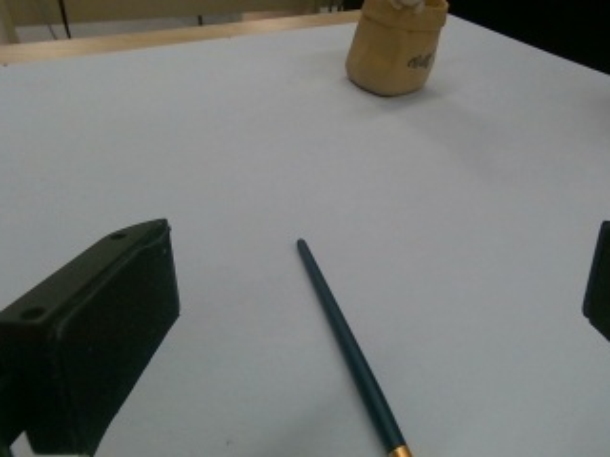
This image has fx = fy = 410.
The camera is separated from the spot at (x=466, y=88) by 16.2 in.
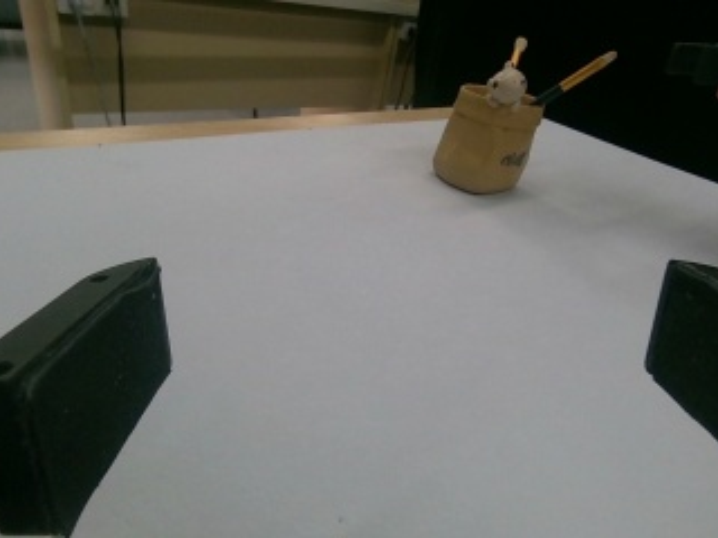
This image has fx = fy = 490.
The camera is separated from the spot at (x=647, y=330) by 11.0 in.
